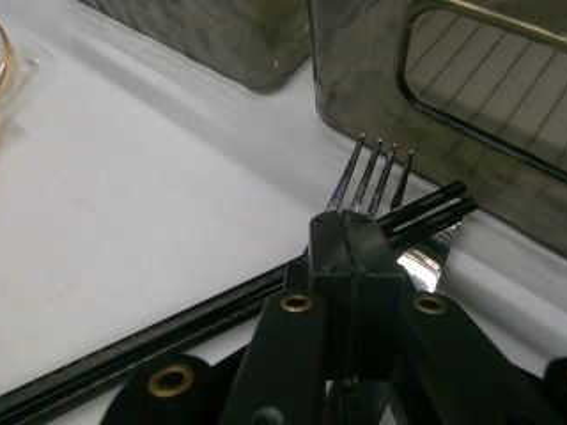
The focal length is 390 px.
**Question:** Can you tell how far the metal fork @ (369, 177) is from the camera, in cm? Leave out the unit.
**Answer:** 13.0

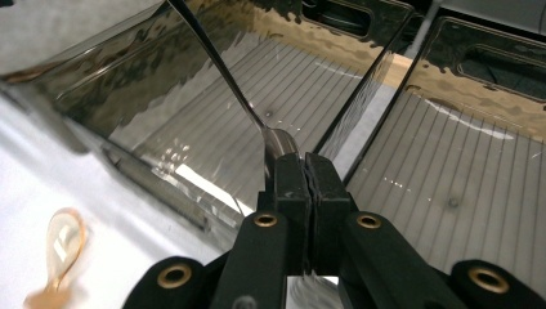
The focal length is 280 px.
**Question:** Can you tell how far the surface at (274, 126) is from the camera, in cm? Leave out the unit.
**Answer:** 26.2

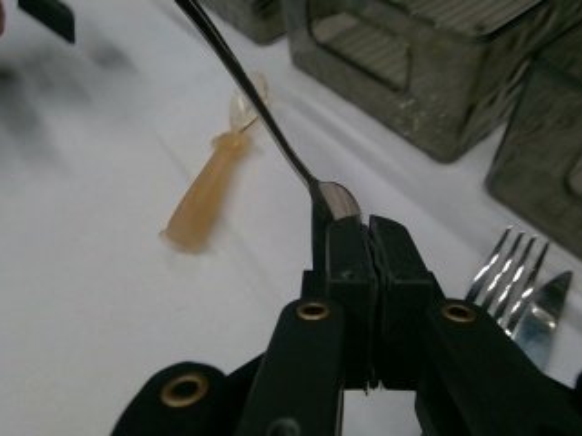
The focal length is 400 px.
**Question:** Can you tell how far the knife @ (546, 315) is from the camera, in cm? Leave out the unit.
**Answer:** 15.9

